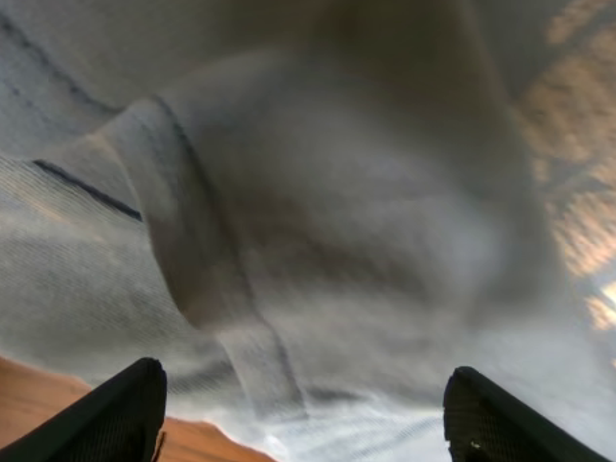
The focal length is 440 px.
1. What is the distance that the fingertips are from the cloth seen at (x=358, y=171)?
47 millimeters
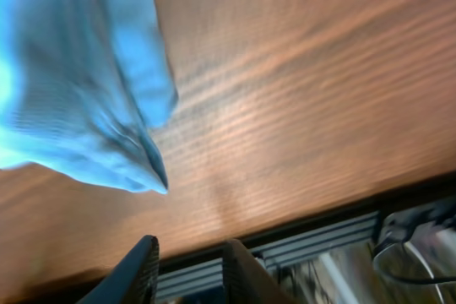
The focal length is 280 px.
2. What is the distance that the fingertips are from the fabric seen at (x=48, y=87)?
83 millimeters
